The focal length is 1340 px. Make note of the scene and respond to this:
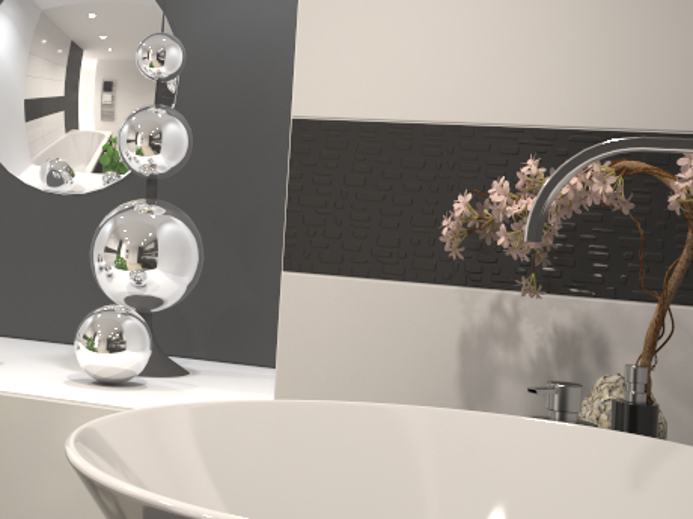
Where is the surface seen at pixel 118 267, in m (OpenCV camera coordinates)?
(-0.50, 0.02, 2.95)

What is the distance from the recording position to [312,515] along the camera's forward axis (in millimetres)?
1199

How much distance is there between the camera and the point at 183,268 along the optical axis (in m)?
2.98

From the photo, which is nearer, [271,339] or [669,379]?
[669,379]

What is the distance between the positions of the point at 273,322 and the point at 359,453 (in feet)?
6.74

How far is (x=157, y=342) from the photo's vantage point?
3.39 m

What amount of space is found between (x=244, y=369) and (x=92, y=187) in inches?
25.0

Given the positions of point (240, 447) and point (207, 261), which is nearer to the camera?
point (240, 447)

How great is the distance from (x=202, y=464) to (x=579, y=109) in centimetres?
130

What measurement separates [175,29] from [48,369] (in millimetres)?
953

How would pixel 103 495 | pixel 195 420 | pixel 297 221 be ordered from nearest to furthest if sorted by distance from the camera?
pixel 103 495 < pixel 195 420 < pixel 297 221

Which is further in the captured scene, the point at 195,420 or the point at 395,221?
the point at 395,221

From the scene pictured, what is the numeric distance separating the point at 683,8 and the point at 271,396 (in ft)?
3.81

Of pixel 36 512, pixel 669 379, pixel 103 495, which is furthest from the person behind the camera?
pixel 36 512

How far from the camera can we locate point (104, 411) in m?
2.53

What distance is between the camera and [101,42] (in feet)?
11.1

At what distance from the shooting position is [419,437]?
4.19 feet

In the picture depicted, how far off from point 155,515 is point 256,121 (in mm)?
2536

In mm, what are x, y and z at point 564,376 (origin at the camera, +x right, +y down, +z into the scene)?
(355, 189, 2289)

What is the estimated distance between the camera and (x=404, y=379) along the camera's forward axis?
2366 mm

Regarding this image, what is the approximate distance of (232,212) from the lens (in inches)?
131

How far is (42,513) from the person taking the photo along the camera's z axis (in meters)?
2.57

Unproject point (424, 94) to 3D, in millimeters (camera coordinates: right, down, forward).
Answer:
(136, -290, 2345)
